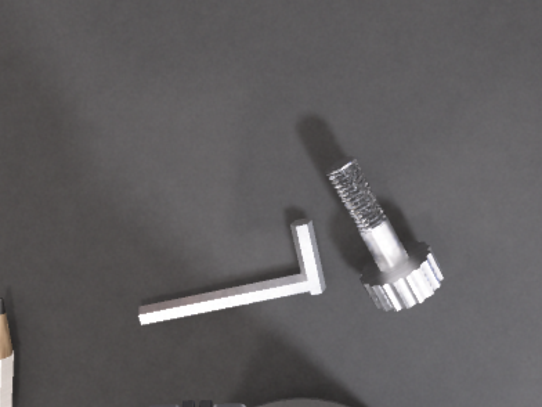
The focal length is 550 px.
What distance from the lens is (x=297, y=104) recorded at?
0.138 m

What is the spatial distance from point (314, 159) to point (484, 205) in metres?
0.046

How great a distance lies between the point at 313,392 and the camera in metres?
0.164

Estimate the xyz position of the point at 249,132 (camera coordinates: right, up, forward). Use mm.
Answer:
(-5, 18, 140)

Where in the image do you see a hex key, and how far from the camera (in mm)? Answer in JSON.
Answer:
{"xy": [250, 291], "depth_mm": 148}

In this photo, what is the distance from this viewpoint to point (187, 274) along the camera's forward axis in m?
0.152

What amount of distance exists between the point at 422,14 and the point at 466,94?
2.2 centimetres

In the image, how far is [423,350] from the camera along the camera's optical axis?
0.160 m

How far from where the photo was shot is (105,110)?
0.138 m

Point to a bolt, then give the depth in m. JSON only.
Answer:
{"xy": [394, 263], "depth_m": 0.137}

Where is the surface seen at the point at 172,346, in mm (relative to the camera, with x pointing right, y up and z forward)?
(-29, -42, 158)

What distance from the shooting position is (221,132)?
14.0 centimetres

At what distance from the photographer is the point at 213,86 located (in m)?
0.136

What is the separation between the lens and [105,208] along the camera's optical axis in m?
0.146

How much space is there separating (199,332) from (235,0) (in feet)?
0.293
